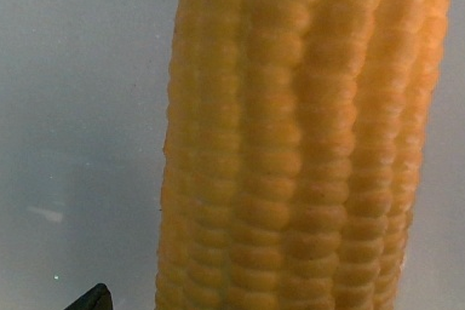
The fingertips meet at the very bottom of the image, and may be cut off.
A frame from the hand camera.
Judging by eye, the corn @ (294, 178) is 7.5cm from the camera.
On the wrist cam picture, the corn @ (294, 178) is away from where the fingers aim, vertically, by 3.5cm up.
Measured sideways from the fingers, the position of the corn @ (294, 178) is 0.4cm left.
